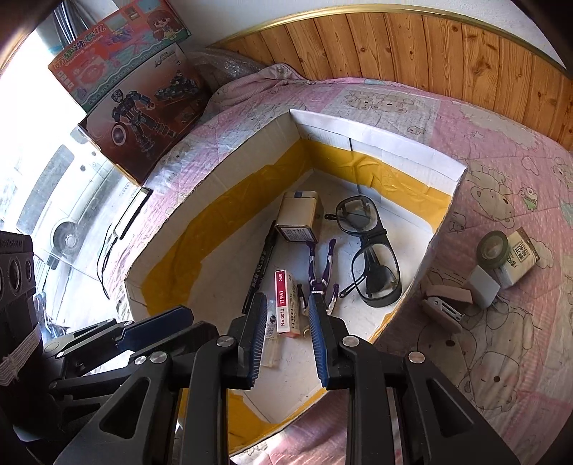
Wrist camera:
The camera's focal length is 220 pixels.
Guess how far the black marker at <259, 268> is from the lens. 28.0 centimetres
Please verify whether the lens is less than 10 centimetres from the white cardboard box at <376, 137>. nope
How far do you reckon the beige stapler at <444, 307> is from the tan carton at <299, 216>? 19.4 centimetres
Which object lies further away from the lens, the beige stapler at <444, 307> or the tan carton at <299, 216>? the tan carton
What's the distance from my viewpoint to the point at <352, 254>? 25.9 centimetres
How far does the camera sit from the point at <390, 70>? 38.0 centimetres
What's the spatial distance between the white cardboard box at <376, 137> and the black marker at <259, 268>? 20.6 centimetres
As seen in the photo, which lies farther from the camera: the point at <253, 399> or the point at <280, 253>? the point at <280, 253>
